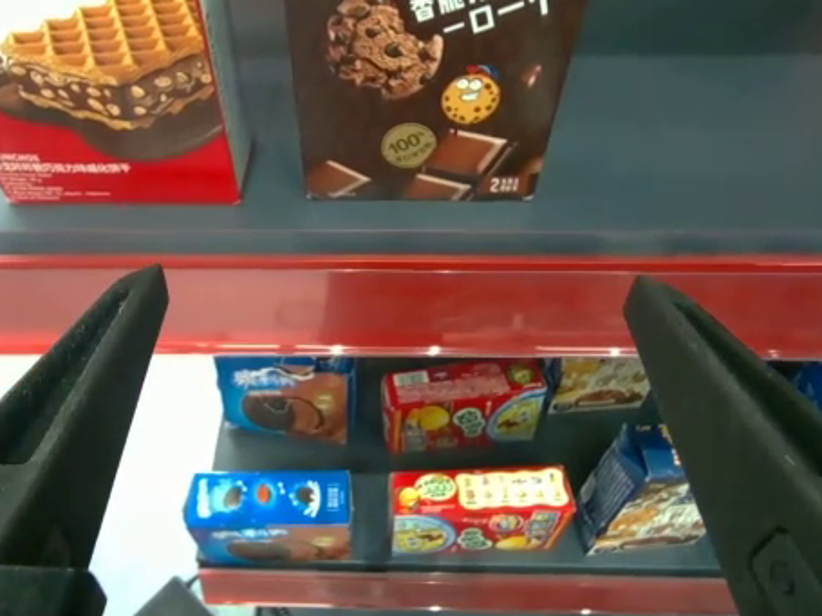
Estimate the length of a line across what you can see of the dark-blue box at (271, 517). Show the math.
True span: about 13.2 cm
Edge pixels: (185, 517), (351, 517)
Span in pixels = 351 - 185 = 166 px
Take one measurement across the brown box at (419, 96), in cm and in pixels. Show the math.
True span: about 9.0 cm
Edge pixels: (297, 96), (559, 96)
Span in pixels = 559 - 297 = 262 px
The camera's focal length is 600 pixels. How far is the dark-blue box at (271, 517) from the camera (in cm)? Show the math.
Distance = focal length * true span / span in pixels = 600 * 13.2 / 166 = 47.7 cm
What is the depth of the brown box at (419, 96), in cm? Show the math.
Distance = focal length * true span / span in pixels = 600 * 9.0 / 262 = 20.6 cm
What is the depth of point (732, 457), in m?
0.090
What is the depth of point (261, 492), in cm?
48.3
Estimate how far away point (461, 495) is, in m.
0.476
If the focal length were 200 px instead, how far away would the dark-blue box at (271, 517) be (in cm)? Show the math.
Distance = focal length * true span / span in pixels = 200 * 13.2 / 166 = 15.9 cm
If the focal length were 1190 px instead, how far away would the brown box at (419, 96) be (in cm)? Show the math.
Distance = focal length * true span / span in pixels = 1190 * 9.0 / 262 = 40.9 cm
